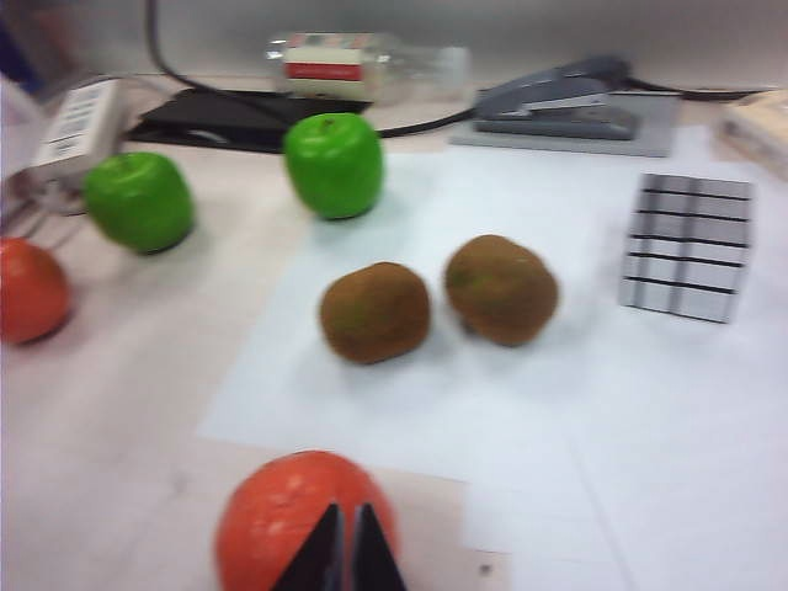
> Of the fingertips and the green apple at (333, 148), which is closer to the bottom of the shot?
the fingertips
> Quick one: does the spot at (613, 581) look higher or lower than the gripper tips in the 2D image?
lower
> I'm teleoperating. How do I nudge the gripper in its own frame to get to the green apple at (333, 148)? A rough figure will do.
left: 48 mm, then down: 41 mm, then forward: 339 mm
